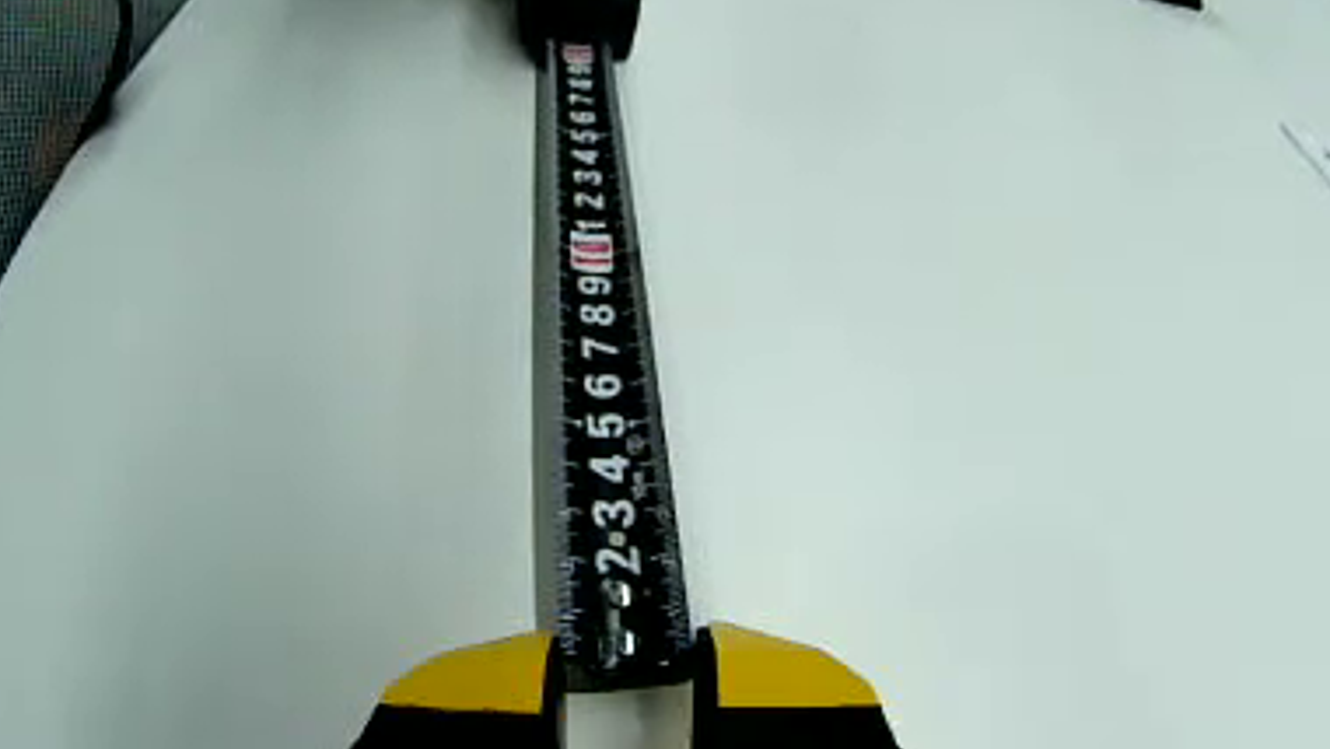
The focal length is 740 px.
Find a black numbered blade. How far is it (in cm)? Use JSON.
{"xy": [617, 586], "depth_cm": 12.4}
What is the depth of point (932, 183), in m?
0.226
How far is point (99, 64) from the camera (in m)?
0.240
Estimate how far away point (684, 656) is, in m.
0.116
